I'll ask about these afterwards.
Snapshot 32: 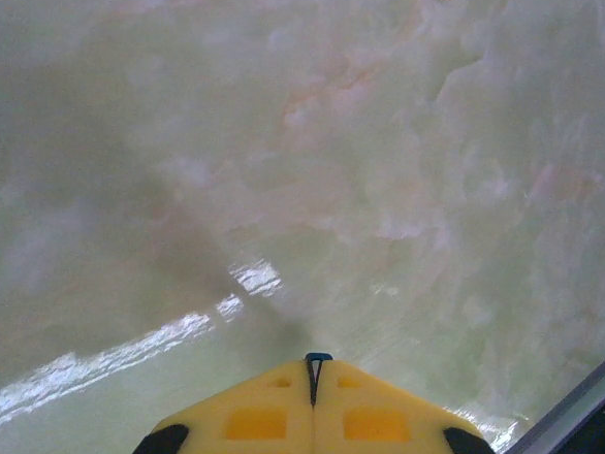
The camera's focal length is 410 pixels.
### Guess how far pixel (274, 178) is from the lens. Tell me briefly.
4.5 inches or so.

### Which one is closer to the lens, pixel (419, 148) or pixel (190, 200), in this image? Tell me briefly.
Pixel (190, 200) is closest.

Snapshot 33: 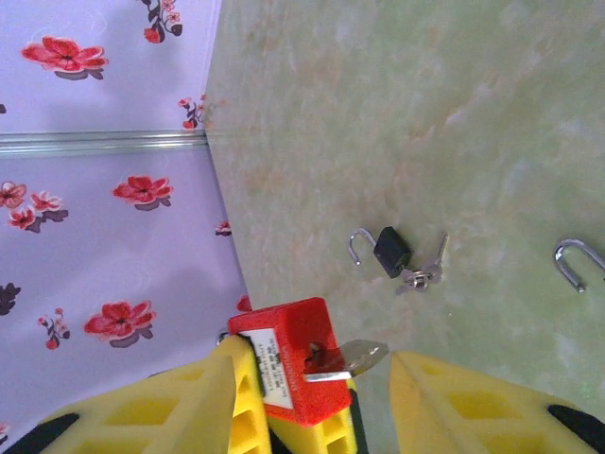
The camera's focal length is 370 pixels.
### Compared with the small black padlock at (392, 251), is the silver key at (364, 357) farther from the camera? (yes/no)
No.

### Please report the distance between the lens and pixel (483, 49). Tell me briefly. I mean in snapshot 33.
About 8.1 inches.

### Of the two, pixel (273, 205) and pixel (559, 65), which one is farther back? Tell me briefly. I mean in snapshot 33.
Pixel (273, 205), it's more distant.

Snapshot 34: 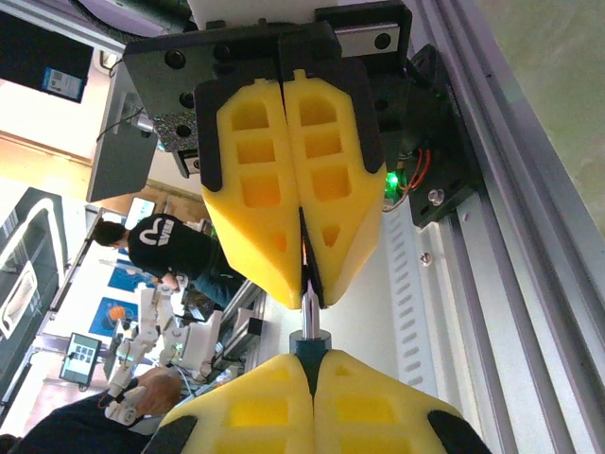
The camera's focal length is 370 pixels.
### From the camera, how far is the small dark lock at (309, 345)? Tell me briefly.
3.5 inches.

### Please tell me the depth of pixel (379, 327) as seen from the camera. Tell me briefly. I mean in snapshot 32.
It's roughly 5.9 inches from the lens.

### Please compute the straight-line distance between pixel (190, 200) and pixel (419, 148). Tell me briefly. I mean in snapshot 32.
approx 3.1 inches

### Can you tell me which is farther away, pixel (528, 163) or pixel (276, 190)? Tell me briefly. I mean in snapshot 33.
Pixel (276, 190) is farther.

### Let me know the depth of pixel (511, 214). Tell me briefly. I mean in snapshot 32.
Depth: 6.9 inches.

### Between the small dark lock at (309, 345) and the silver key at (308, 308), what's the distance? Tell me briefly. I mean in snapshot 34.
I get 0.4 inches.

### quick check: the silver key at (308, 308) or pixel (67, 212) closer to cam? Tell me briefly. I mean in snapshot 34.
The nearer one is the silver key at (308, 308).

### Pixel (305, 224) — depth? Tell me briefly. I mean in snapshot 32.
Close to 4.8 inches.

